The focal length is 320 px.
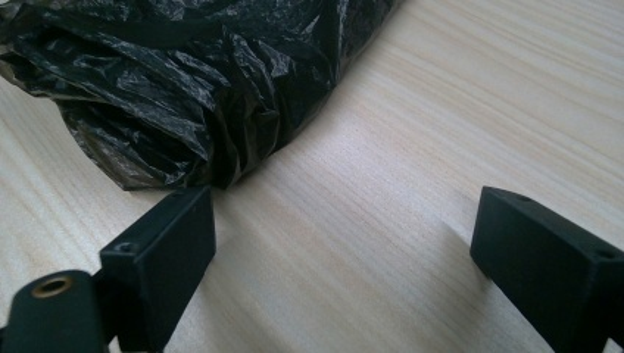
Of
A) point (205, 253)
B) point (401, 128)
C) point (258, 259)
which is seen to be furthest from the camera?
point (401, 128)

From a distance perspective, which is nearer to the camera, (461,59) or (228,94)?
(228,94)

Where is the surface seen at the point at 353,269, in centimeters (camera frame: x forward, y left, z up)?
(10.2, -1.4, -3.0)

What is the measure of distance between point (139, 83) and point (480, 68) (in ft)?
0.45

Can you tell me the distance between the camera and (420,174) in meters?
0.12

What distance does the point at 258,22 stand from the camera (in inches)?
3.97

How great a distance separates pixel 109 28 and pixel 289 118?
0.06 metres

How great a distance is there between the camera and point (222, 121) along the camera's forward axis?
90mm

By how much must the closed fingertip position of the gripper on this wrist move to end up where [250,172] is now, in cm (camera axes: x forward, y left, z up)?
(0.6, 3.1, 0.8)

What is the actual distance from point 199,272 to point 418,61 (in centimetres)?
12.7

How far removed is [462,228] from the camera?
0.354ft

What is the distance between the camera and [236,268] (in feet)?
0.34

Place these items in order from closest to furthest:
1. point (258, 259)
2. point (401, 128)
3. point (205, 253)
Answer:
point (205, 253), point (258, 259), point (401, 128)

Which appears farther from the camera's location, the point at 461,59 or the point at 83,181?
the point at 461,59

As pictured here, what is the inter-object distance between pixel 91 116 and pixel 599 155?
171 millimetres

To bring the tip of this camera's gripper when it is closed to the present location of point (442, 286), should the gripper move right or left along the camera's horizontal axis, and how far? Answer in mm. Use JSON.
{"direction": "right", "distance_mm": 32}

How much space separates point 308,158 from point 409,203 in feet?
0.13

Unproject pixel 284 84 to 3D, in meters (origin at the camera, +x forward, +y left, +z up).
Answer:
(0.107, 0.009, 0.031)

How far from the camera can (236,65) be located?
0.10m

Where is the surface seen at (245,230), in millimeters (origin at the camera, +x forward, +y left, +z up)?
(108, 22, -18)

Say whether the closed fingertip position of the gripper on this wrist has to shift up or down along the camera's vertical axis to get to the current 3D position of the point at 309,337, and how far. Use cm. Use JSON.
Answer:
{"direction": "down", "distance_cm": 4.1}

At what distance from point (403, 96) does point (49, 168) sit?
141mm

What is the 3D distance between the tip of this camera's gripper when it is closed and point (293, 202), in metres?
0.01

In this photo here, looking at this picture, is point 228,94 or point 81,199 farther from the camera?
point 81,199

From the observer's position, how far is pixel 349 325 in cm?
9.4

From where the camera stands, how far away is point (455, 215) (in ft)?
0.36

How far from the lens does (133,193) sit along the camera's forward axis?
4.46 inches
